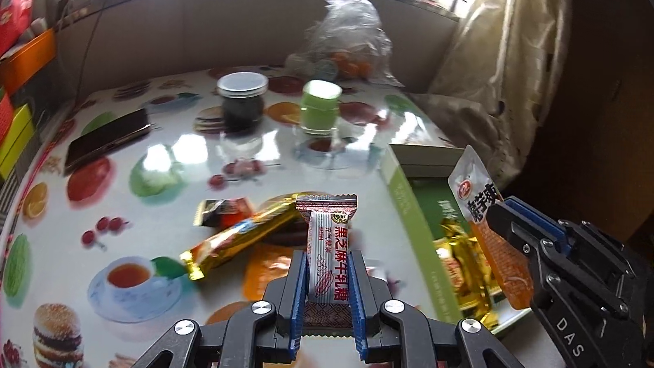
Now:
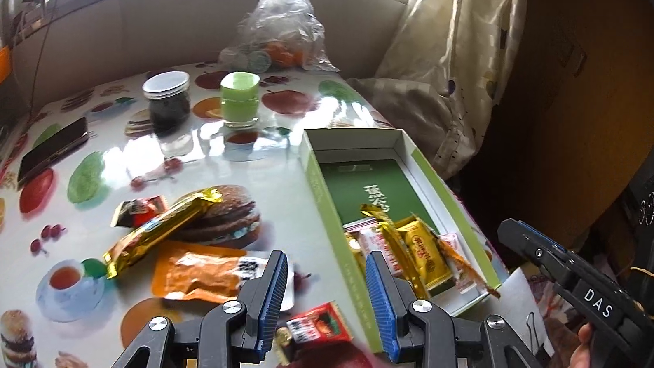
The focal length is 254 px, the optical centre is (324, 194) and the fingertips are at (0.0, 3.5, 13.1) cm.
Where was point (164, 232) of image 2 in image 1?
[257, 234]
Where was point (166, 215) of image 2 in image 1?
[261, 218]
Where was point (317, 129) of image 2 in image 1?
[401, 145]
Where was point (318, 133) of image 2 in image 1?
[402, 149]
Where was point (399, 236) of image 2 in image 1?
[473, 248]
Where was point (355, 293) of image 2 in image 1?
[440, 297]
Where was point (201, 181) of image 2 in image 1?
[287, 186]
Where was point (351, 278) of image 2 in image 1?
[437, 284]
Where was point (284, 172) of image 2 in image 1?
[367, 183]
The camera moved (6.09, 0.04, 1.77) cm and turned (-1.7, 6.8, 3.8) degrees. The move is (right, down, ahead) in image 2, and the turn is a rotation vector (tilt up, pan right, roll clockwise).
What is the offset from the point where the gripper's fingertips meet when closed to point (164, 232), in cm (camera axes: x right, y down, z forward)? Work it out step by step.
Same point in image 1: (257, 234)
Lens distortion: too large to triangulate
Depth ≈ 19.2 cm
Right of the camera ≈ -14.2 cm
Down from the camera ≈ 3.4 cm
Offset = (right, down, depth) - fingertips = (-14.2, 3.4, 19.2) - (0.0, 3.5, 13.1) = (-14.2, -0.1, 6.1) cm
If I closed now, would that point be between the fingertips? no
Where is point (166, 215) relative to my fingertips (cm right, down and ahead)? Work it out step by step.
Same point in image 1: (261, 218)
Lens distortion: too large to triangulate
Depth ≈ 19.5 cm
Right of the camera ≈ -14.1 cm
Down from the camera ≈ 1.9 cm
Offset = (right, down, depth) - fingertips = (-14.1, 1.9, 19.5) - (0.0, 3.5, 13.1) = (-14.1, -1.6, 6.4) cm
If I closed now, would that point be between the fingertips? no
